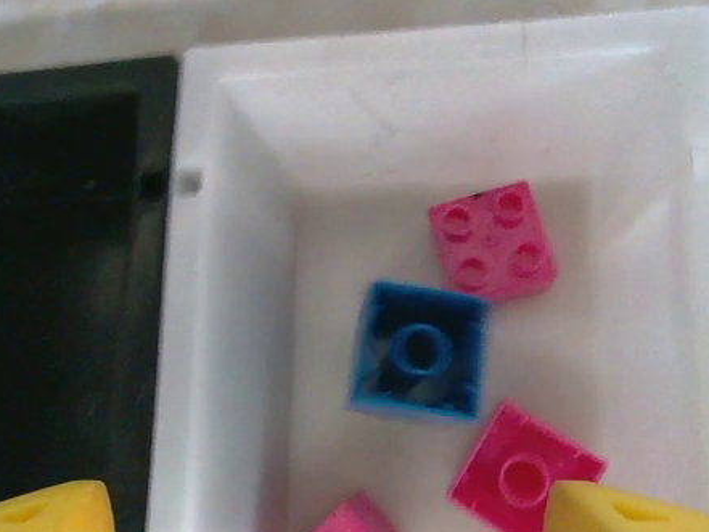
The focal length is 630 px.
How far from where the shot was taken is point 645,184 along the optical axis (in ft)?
0.52

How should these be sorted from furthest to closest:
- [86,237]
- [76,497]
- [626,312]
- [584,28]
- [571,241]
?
1. [86,237]
2. [571,241]
3. [626,312]
4. [584,28]
5. [76,497]

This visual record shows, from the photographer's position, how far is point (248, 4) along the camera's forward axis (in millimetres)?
247

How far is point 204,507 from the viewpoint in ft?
0.45

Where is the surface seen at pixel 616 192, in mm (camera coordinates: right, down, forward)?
(75, -21, 184)

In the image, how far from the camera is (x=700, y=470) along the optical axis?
123 mm

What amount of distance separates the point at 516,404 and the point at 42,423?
0.17m

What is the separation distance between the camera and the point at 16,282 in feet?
0.77

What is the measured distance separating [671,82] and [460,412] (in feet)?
0.31

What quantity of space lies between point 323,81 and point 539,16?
112 mm

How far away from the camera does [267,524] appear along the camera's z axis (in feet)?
0.59

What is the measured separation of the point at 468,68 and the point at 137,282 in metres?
0.09

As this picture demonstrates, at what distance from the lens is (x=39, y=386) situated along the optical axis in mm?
224

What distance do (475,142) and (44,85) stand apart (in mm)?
118

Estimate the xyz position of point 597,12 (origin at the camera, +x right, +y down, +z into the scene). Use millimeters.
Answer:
(84, -88, 223)

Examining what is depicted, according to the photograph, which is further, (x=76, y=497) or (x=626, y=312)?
(x=626, y=312)

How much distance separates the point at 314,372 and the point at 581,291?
0.09m

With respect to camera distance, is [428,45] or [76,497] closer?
[76,497]

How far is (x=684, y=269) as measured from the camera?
0.13 m

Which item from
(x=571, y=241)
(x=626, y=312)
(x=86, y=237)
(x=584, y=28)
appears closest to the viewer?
(x=584, y=28)

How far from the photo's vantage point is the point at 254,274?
171 mm

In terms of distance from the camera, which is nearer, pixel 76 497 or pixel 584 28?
pixel 76 497

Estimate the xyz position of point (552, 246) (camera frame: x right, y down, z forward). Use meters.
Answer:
(0.063, -0.006, 0.206)
